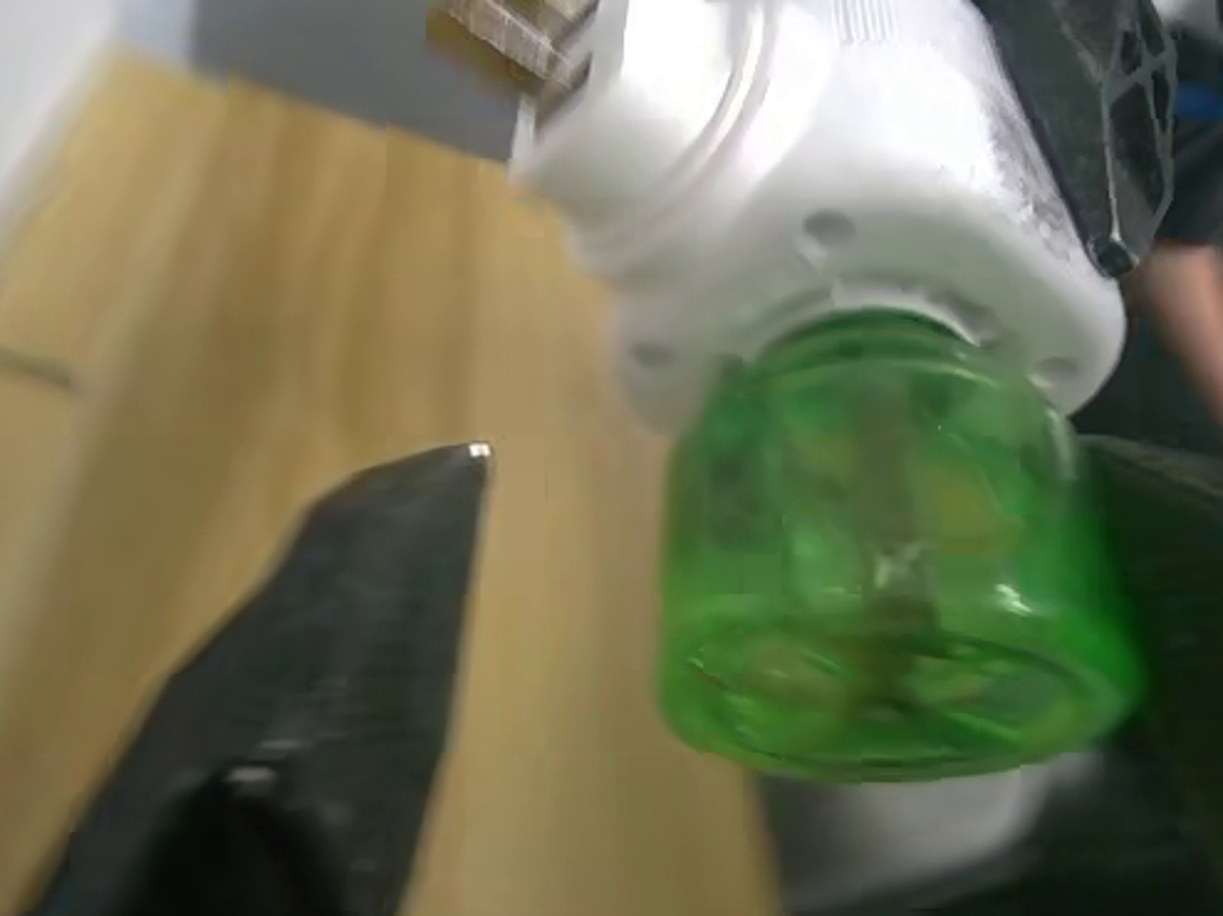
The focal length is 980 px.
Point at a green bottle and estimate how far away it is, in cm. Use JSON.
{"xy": [897, 558], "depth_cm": 8.1}
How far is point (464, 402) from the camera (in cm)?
42.3
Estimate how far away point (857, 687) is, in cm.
8.8
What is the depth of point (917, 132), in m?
0.095
